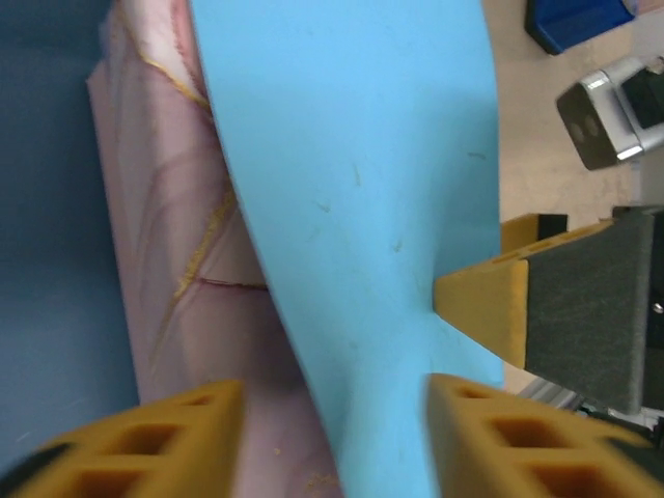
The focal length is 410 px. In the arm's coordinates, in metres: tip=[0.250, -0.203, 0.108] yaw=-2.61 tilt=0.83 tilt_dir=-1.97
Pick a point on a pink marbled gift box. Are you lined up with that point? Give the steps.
Pink marbled gift box: at (175, 239)
Spot straight below the gripper: (275, 370)
Gap right in the image ≈ -0.027 m
Gap up in the image ≈ 0.035 m
Image right, in the arm's axes = (cos(yaw), sin(yaw)) = (cos(-2.61), sin(-2.61)) = (-0.862, -0.507)
Image up, in the arm's axes = (-sin(yaw), cos(yaw)) = (0.507, -0.862)
Move = gap right · image right + gap up · image up = -0.027 · (-0.862, -0.507) + 0.035 · (0.507, -0.862) = (0.041, -0.016) m
Target = tip + move = (0.250, -0.203) + (0.041, -0.016) = (0.291, -0.219) m
Distance to move = √(0.041² + (-0.016)²) = 0.044 m
Lined up (within 0.02 m)? 0.044 ≥ 0.02, so no
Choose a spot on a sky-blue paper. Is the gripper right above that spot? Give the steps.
Sky-blue paper: at (353, 175)
Spot straight below the gripper: (275, 370)
Gap right in the image ≈ 0.028 m
Gap up in the image ≈ 0.057 m
Image right, in the arm's axes = (cos(yaw), sin(yaw)) = (cos(-2.61), sin(-2.61)) = (-0.862, -0.507)
Image up, in the arm's axes = (-sin(yaw), cos(yaw)) = (0.507, -0.862)
Move = gap right · image right + gap up · image up = 0.028 · (-0.862, -0.507) + 0.057 · (0.507, -0.862) = (0.005, -0.063) m
Target = tip + move = (0.250, -0.203) + (0.005, -0.063) = (0.255, -0.266) m
Distance to move = √(0.005² + (-0.063)²) = 0.063 m
Lined up (within 0.02 m)? 0.063 ≥ 0.02, so no
